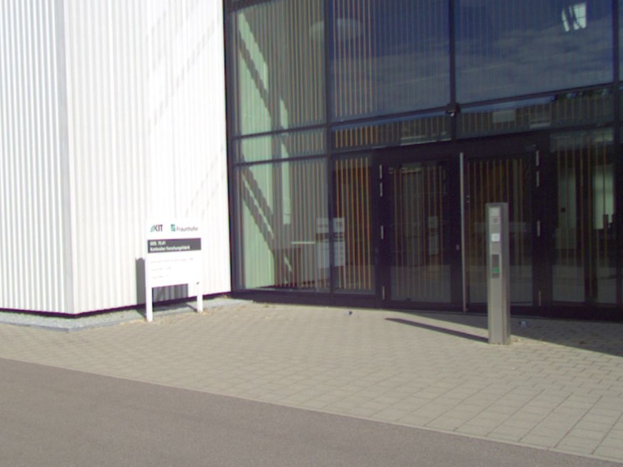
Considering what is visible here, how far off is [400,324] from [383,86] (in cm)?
402

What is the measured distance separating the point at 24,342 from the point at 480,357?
5.32m

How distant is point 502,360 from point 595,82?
4529 mm

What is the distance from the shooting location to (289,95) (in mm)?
14834

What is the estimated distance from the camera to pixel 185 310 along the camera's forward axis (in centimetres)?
1124

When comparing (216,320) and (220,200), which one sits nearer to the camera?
(216,320)

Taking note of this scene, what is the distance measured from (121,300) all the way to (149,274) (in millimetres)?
892

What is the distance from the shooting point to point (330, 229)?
39.6 ft

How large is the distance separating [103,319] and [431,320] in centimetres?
469

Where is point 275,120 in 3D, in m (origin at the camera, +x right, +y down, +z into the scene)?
(-0.78, -2.28, 14.49)

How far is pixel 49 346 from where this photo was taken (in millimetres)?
7885

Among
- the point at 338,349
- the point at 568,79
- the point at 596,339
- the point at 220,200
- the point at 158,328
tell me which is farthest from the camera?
the point at 220,200

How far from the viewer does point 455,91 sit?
1064cm

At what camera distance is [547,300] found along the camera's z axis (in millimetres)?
10162

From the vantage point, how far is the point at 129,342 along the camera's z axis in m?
8.25

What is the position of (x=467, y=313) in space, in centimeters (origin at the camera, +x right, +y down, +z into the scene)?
(225, 115, 1078)

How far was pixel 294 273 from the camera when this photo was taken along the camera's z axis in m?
15.0

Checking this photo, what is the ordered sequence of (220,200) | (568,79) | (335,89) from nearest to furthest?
(568,79)
(335,89)
(220,200)

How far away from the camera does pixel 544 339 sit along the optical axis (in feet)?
27.1

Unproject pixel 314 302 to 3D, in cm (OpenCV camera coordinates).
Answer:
(2, 116, 1207)

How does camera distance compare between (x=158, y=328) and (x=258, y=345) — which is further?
(x=158, y=328)

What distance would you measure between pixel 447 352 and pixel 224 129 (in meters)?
6.98

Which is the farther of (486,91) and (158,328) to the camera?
(486,91)
